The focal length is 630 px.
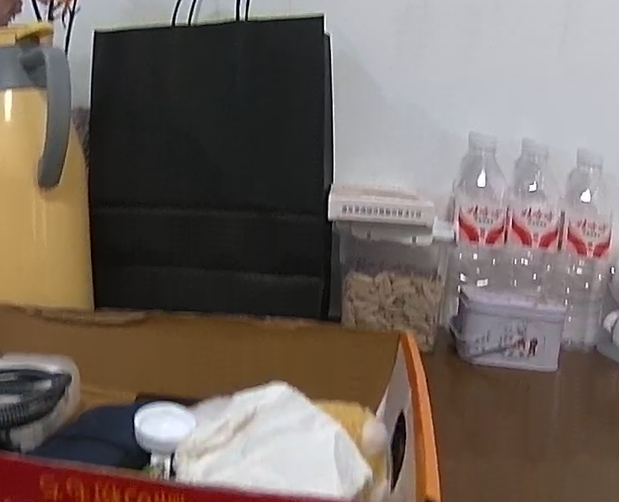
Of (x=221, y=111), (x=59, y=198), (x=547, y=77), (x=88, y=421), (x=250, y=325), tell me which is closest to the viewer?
(x=88, y=421)

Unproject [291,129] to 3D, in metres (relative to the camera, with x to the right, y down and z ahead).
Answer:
(-0.014, -0.120, 0.611)

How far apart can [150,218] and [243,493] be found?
0.48 meters

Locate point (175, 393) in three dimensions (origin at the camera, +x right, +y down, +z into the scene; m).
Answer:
(-0.098, 0.104, 0.443)

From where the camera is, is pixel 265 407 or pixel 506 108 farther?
pixel 506 108

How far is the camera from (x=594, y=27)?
0.67 meters

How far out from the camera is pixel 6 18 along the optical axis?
0.56 metres

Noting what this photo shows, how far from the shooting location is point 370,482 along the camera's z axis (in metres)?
0.23

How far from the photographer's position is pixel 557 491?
1.159 feet

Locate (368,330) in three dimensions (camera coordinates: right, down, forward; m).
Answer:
(0.040, 0.053, 0.422)

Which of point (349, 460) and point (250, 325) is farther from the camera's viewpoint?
point (250, 325)

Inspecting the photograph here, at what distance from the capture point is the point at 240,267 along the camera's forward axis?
2.083 ft

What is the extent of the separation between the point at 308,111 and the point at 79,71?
0.32 metres

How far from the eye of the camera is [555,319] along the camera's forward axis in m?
0.59

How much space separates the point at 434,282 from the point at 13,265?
1.285 feet

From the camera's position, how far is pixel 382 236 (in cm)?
58.6

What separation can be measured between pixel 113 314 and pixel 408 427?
24.4cm

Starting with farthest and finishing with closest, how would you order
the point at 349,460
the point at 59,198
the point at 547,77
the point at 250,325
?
the point at 547,77, the point at 59,198, the point at 250,325, the point at 349,460

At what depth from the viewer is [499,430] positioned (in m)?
0.44

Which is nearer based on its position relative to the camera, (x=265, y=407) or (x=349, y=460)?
(x=349, y=460)

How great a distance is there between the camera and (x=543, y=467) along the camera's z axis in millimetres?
386

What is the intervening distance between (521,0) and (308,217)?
377 mm

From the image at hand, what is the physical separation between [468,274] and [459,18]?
11.64 inches
